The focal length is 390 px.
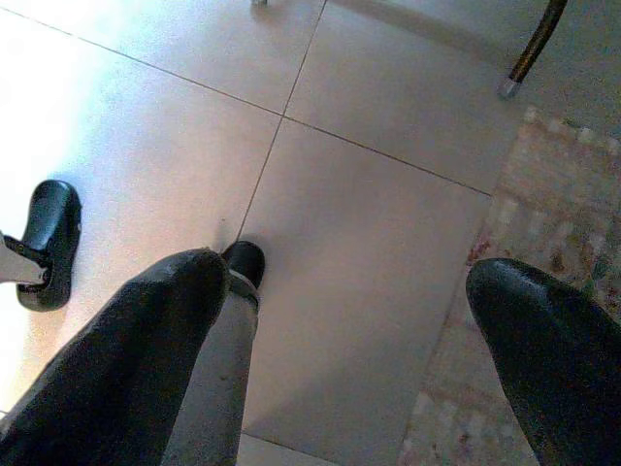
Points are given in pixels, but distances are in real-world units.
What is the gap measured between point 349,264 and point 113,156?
388 mm

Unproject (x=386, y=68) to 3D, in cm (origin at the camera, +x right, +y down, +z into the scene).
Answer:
(11.6, -24.6, 58.3)

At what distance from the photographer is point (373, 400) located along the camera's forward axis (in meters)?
0.623

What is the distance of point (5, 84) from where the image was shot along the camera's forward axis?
0.559 m

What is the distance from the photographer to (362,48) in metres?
0.579

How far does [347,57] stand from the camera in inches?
22.82

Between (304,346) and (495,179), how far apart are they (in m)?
0.397

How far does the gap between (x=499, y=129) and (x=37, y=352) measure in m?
0.779

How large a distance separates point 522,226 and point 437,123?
214 millimetres

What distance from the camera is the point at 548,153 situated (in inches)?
24.07

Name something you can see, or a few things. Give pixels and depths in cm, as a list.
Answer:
- pale tiled floor (369, 222): 60.2 cm
- patterned rug (553, 214): 62.0 cm

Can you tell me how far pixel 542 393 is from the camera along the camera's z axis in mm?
71

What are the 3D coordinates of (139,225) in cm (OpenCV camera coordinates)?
(-25.2, -1.0, 57.8)

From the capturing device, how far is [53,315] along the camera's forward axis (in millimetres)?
583

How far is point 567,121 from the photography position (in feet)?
1.990
